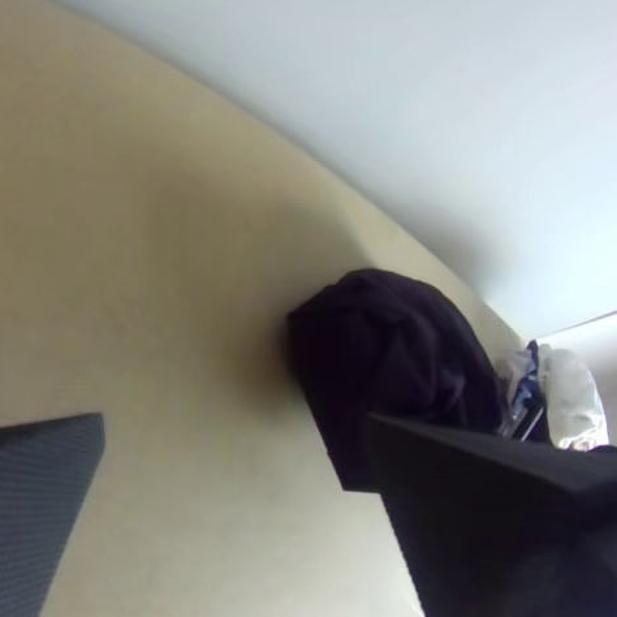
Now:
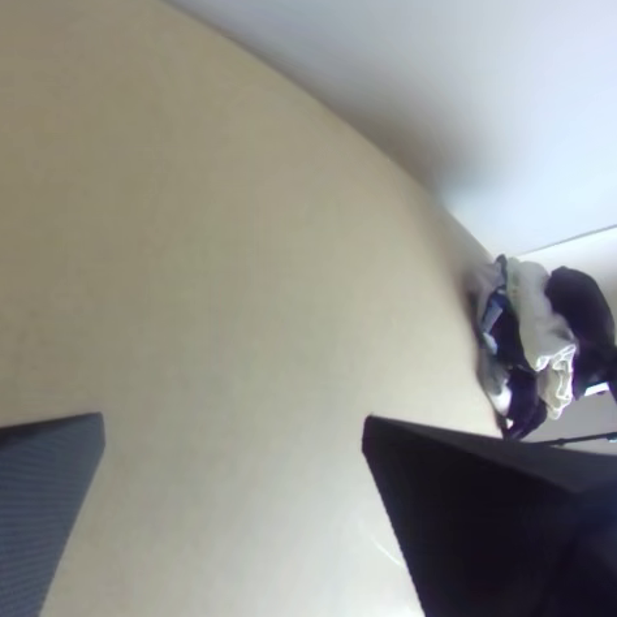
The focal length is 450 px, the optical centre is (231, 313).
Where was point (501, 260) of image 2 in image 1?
[533, 347]
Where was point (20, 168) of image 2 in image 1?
[141, 281]
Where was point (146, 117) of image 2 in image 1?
[240, 234]
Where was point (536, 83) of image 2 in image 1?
[569, 182]
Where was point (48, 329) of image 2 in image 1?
[167, 424]
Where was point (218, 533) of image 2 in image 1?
[287, 591]
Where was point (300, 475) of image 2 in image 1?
[353, 545]
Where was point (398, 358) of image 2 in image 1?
hidden
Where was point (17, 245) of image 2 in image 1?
[142, 351]
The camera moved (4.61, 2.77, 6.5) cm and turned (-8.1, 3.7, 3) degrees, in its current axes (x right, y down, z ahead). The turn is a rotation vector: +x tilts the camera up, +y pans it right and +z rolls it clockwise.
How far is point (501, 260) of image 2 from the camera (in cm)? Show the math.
In image 1: (533, 347)
Lens distortion: too large to triangulate
Depth ≈ 75.1 cm
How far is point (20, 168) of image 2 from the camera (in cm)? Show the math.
In image 1: (141, 281)
Lens distortion: too large to triangulate
Depth ≈ 26.1 cm
